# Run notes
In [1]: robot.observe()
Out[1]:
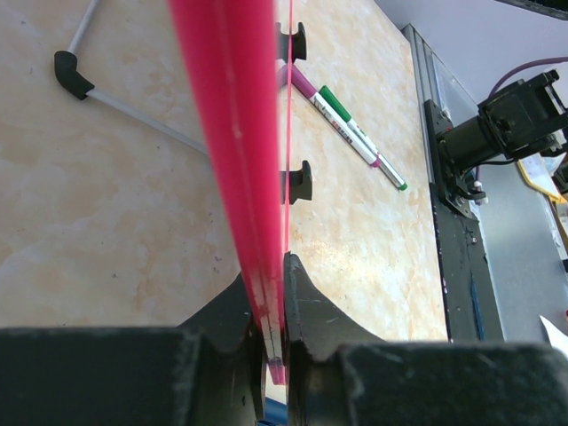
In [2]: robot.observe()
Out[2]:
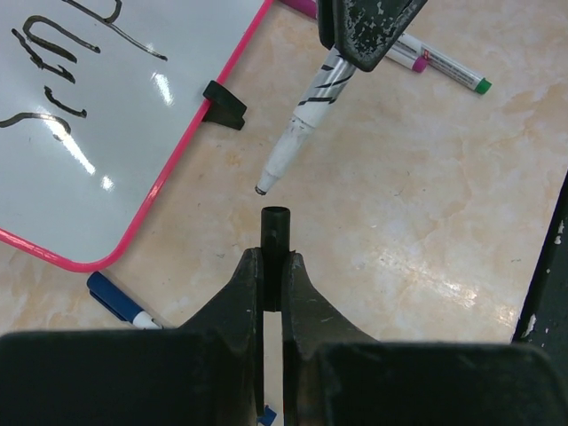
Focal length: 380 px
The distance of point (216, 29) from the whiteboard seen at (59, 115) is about 4.9 inches.
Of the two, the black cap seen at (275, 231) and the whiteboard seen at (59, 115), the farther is the whiteboard.
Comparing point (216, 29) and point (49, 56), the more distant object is point (216, 29).
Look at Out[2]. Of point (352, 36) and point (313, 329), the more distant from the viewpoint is point (352, 36).
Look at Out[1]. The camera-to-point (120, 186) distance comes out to 7.5 inches.
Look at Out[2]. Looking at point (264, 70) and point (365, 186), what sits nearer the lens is point (365, 186).
